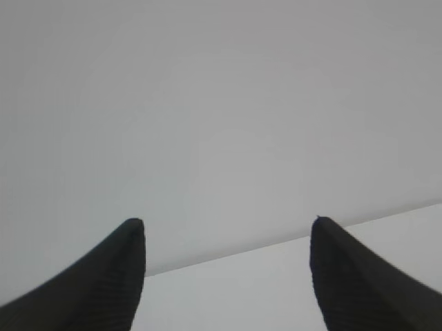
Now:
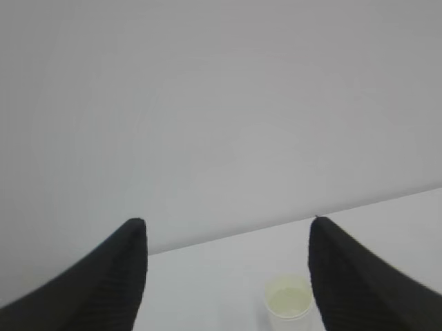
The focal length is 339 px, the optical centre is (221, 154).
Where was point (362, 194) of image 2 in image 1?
[344, 214]
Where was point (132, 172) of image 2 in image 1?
[56, 185]
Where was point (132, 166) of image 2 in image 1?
[57, 177]
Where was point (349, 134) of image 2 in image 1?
[331, 143]
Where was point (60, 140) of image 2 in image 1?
out of view
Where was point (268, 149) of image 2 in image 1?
[236, 158]
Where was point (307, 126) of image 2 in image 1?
[283, 131]
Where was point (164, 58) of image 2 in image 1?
[100, 33]
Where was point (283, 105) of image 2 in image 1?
[255, 104]
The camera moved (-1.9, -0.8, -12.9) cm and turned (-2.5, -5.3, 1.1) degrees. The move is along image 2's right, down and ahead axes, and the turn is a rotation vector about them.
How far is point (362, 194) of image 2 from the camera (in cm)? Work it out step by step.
Match in image 1: (344, 214)
Lens distortion: small
Without the rotation = (344, 214) rotated by (2.5, 5.3, -1.1) degrees = (381, 198)
Disparity in x = 381 - 362 = 19 px
Pixels from centre = 381 - 221 = 160 px
Depth = (focal length * move right - pixels from centre * move ahead) / disparity = (339 * (-1.9) - 160 * (-12.9)) / 19 = (-644.1 - (-2064)) / 19 = 1419.9 / 19 = 74.7 cm
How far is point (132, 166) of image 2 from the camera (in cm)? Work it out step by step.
Match in image 1: (57, 177)
Lens distortion: small
Without the rotation = (57, 177) rotated by (2.5, 5.3, -1.1) degrees = (95, 164)
Disparity in x = 95 - 132 = -37 px
Pixels from centre = 95 - 221 = -126 px
Depth = (focal length * move right - pixels from centre * move ahead) / disparity = (339 * (-1.9) - (-126) * (-12.9)) / (-37) = (-644.1 - 1625.4) / (-37) = -2269.5 / (-37) = 61.3 cm
